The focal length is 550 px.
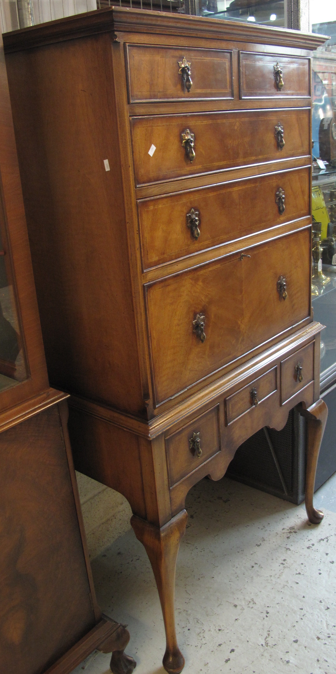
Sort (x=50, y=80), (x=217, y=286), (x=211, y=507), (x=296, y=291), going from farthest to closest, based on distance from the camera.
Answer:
(x=211, y=507) → (x=296, y=291) → (x=217, y=286) → (x=50, y=80)

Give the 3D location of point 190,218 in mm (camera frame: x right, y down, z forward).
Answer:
(60, -324, 1505)

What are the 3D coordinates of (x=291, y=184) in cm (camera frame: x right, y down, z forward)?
(44, -54, 196)

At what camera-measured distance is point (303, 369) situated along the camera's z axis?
87.3 inches

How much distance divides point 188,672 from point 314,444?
1003mm

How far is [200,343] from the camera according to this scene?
1643 mm

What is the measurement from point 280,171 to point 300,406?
0.97 m

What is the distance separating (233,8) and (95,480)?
2.12 metres

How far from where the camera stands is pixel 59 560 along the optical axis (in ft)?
5.12

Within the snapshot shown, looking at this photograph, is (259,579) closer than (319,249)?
Yes

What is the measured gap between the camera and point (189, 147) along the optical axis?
1457 millimetres

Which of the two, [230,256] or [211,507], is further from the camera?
[211,507]

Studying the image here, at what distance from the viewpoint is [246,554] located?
91.5 inches

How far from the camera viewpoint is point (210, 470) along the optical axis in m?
1.79

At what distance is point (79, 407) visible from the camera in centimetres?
169

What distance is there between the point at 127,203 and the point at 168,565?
1064 mm

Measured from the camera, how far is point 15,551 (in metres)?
1.41

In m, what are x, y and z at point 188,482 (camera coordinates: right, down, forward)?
(0.06, 0.44, 1.68)

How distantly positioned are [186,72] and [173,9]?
1.17 meters

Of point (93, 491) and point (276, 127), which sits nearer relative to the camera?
point (276, 127)

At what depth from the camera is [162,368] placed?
4.97ft

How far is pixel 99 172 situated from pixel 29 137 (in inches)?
11.3

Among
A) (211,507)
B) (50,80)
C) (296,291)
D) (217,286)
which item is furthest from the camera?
(211,507)
